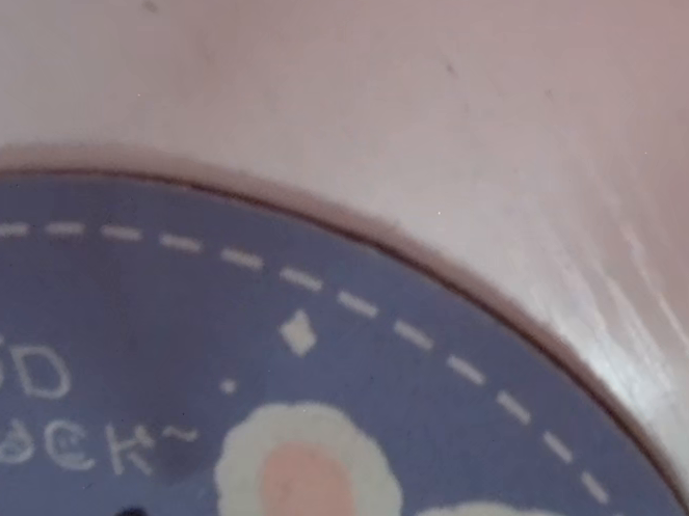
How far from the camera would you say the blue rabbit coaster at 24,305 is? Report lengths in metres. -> 0.118 m
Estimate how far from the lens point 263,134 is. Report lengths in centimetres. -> 9.2 cm
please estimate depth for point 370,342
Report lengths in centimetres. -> 10.0 cm
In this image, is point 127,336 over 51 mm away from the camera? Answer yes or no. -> yes
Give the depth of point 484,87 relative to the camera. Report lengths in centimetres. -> 7.9 cm
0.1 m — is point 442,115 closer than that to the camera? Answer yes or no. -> yes
